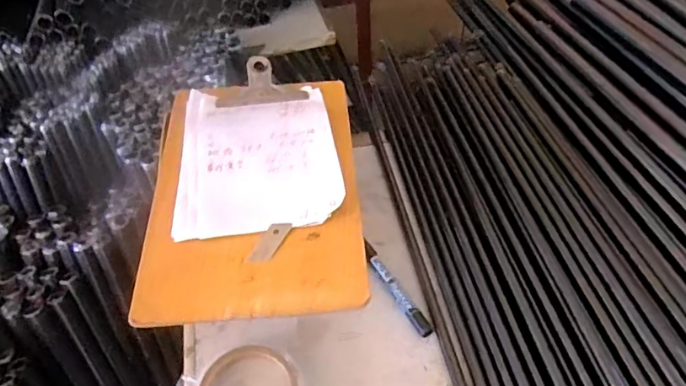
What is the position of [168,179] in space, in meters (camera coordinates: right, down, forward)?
(-0.167, -0.013, 0.497)

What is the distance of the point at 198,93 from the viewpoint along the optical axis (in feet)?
1.867

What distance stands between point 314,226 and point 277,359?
13.9 centimetres

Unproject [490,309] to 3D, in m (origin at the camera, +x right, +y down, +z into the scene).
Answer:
(0.147, 0.116, 0.515)

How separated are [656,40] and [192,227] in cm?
64.4

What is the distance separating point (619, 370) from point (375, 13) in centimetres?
77.6

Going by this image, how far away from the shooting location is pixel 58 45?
75.8 centimetres

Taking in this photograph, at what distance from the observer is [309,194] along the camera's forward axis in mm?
479

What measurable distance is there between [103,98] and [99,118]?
0.043m

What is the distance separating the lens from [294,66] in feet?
4.080

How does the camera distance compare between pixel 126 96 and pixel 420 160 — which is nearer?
pixel 420 160

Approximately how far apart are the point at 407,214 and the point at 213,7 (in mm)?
493

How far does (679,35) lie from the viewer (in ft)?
2.224

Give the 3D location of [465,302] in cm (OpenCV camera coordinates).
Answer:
(12.4, 11.1, 52.4)

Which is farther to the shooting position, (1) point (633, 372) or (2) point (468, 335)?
(2) point (468, 335)

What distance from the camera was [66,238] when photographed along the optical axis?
668mm

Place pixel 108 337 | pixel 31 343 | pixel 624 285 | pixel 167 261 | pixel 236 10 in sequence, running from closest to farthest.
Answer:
1. pixel 167 261
2. pixel 624 285
3. pixel 31 343
4. pixel 108 337
5. pixel 236 10

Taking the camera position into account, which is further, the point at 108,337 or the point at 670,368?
the point at 108,337

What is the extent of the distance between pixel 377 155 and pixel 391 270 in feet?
0.575

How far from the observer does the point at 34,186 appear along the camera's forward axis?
2.293 ft

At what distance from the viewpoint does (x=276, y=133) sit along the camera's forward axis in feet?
1.724

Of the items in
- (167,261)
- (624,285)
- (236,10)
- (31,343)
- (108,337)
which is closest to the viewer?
(167,261)

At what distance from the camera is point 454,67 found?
724 millimetres
